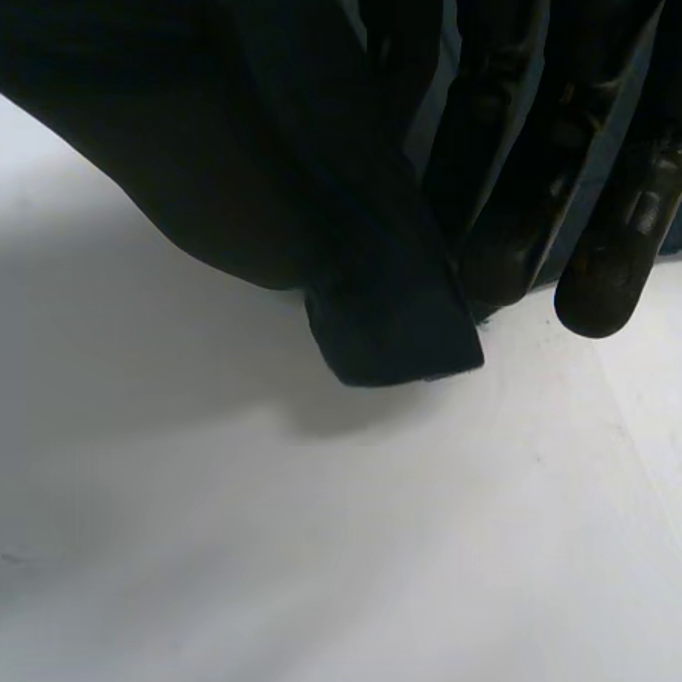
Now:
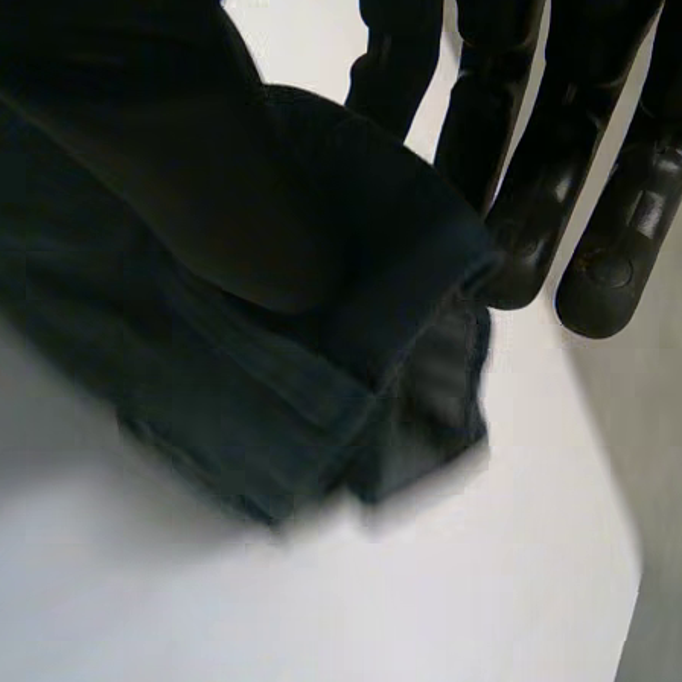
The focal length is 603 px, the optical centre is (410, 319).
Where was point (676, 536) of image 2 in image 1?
out of view
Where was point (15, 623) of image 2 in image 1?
[600, 634]
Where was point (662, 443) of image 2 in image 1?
out of view
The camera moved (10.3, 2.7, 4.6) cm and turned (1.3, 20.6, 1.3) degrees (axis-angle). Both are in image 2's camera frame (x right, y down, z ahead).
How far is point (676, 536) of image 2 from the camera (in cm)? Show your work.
Same point in image 1: out of view, so can't triangulate
Depth ≈ 68.5 cm
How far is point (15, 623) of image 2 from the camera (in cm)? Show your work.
Same point in image 1: (600, 634)
Lens distortion: small
Corrected for the turn = (600, 634) rotated by (-1.3, -20.6, -1.3) degrees = (385, 634)
Shift in x = 385 - 15 = 370 px
Pixels from centre = 385 - 410 = -25 px
Depth = (focal length * move right - pixels from centre * move ahead) / shift = (603 * 10.3 - (-25) * 4.6) / 370 = (6210.9 - (-115)) / 370 = 6325.9 / 370 = 17.1 cm
